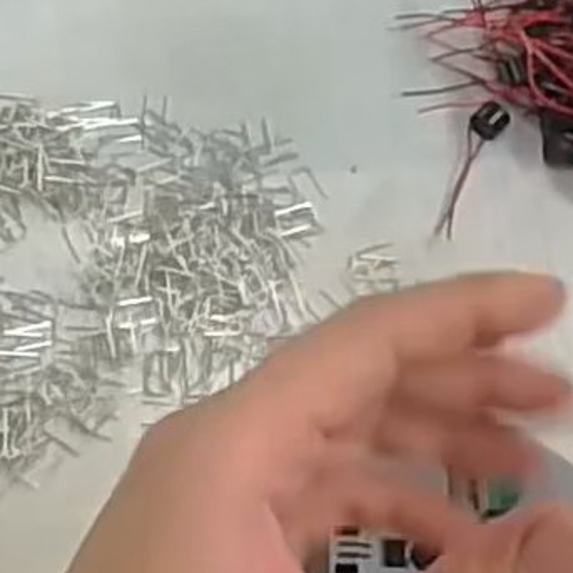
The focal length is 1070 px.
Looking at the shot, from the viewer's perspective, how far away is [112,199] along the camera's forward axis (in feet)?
1.25

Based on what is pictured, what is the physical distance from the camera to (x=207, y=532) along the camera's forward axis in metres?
0.20

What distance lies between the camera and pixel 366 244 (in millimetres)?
372

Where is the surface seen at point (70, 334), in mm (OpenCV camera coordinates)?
(-73, 16, 362)

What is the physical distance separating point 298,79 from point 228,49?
0.03 meters

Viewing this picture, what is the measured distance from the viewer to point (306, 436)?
20.9cm

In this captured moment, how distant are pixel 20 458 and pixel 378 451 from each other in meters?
0.14

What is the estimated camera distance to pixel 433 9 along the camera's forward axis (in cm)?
40.6

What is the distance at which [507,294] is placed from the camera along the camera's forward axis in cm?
23.1

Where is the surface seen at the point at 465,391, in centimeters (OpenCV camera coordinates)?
(4.1, 2.4, 24.8)

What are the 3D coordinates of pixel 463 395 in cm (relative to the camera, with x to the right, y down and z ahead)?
(4.0, 2.5, 24.8)

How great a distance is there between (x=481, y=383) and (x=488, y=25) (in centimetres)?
19.0

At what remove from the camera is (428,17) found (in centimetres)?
40.3

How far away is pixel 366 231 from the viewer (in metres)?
0.37

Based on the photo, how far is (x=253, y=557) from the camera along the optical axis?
0.653 feet

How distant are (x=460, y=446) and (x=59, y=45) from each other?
0.785 feet

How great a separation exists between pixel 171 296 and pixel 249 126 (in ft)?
0.24

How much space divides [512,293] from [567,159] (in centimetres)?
16.0
